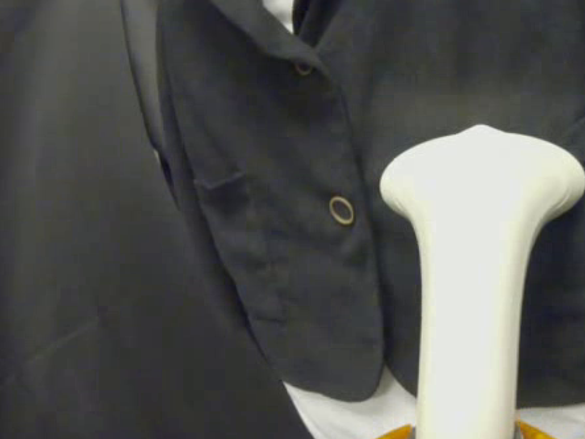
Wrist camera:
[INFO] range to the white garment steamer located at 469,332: 115 mm
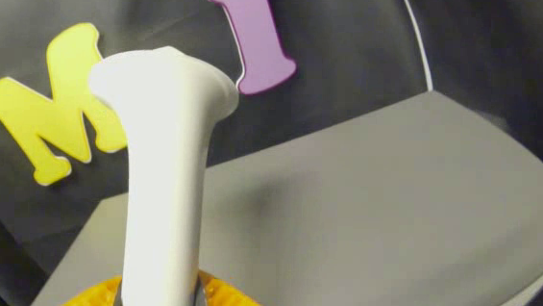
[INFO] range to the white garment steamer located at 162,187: 123 mm
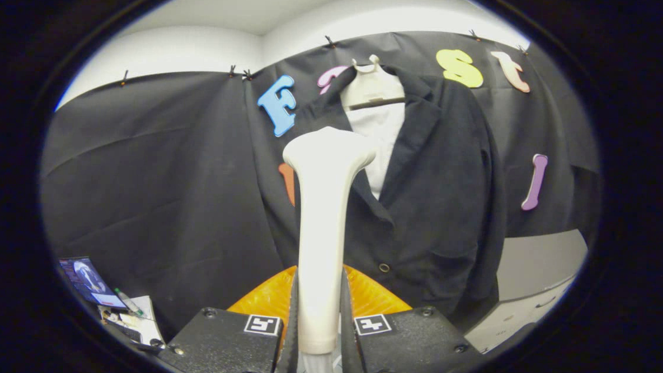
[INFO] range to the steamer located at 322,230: 125 mm
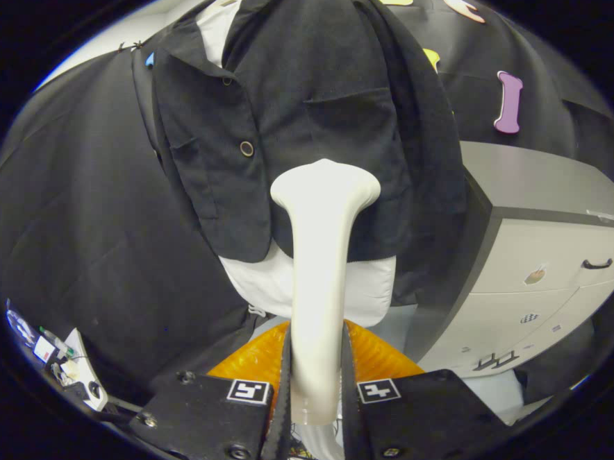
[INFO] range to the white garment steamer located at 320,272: 128 mm
